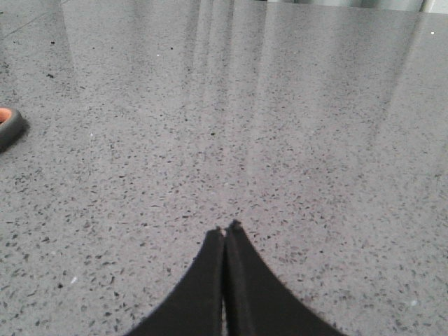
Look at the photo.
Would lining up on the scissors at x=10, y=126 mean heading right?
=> no
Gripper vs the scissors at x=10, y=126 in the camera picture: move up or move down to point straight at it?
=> up
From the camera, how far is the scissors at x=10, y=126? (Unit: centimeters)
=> 22.6
